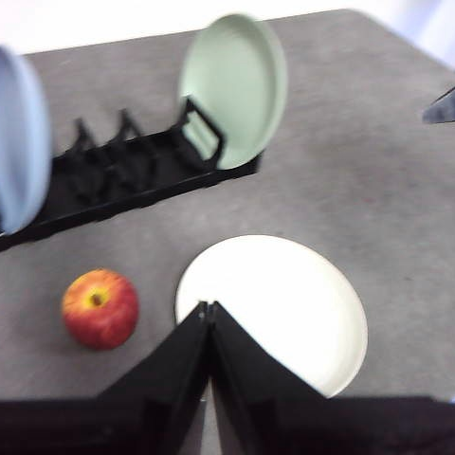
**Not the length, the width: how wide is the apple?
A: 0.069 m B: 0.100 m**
A

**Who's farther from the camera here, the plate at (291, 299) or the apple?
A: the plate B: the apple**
A

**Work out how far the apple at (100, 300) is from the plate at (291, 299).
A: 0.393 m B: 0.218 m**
B

